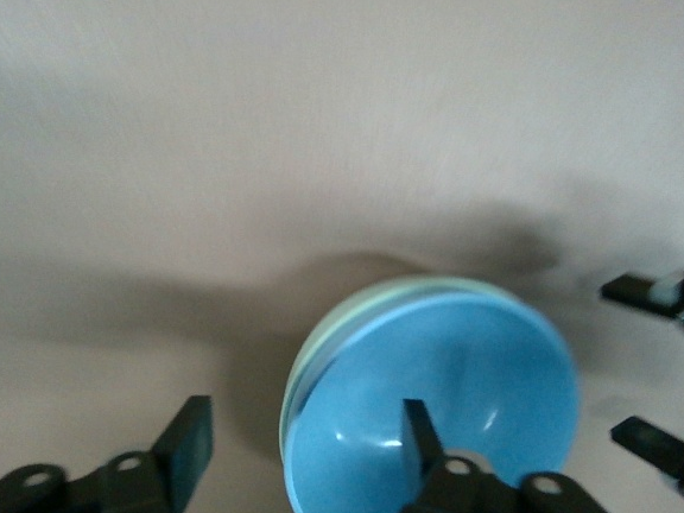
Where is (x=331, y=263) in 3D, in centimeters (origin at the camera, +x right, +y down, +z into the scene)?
(-0.5, 0.3, 23.5)

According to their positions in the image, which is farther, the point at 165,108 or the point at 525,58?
the point at 525,58

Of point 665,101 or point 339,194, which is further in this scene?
point 665,101

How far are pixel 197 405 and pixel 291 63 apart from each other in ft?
0.488

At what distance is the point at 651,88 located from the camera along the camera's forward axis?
9.71 inches

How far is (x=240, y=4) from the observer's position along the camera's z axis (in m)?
0.195

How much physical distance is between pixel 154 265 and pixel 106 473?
0.122m

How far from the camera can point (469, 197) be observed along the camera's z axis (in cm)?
24.1

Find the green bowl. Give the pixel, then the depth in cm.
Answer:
(309, 356), 18.0 cm

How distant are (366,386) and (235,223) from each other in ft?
0.348

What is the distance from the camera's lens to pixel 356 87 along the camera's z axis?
0.215 m

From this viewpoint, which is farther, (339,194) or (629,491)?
(629,491)

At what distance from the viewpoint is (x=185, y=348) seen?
0.230 meters

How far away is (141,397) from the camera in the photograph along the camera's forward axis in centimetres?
23.2

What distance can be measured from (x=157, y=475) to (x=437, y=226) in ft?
0.580

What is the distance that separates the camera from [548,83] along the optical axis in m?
0.234

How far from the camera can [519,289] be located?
0.859 ft

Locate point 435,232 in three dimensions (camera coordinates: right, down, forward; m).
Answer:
(0.049, -0.013, 0.242)
